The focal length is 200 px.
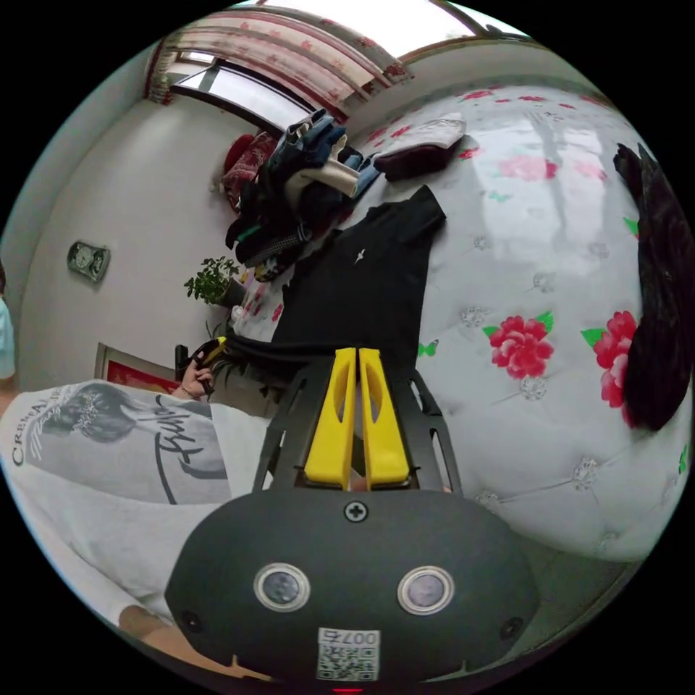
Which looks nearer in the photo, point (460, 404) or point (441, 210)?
point (460, 404)

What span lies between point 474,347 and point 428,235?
0.245 meters

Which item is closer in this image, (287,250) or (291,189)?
(291,189)

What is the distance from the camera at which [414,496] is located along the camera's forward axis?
4.7 cm

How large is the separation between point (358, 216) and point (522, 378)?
64.4cm

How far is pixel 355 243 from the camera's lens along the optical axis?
0.501 m

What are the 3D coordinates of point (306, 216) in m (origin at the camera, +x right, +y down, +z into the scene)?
(-0.164, -0.581, 0.739)

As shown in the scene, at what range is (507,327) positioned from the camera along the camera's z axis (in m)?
0.210

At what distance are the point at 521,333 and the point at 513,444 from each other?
132 mm

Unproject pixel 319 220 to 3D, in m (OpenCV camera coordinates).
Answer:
(-0.108, -0.561, 0.745)

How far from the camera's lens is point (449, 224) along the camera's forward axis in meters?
0.315

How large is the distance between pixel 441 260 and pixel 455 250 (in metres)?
0.033

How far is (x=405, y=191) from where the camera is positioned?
0.452 m

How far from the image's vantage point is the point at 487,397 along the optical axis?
206 millimetres

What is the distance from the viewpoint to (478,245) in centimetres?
26.3

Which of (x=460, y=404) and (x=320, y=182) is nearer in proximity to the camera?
(x=460, y=404)

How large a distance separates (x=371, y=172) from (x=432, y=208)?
460mm

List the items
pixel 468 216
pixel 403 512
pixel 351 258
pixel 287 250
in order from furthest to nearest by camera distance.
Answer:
pixel 287 250 → pixel 351 258 → pixel 468 216 → pixel 403 512

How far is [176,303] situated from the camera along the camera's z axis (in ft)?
4.637

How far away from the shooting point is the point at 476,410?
211mm

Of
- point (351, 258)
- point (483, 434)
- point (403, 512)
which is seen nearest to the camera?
point (403, 512)

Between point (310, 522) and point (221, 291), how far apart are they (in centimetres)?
152.6

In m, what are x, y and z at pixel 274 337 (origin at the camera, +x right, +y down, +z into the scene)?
(-0.249, -0.062, 0.684)
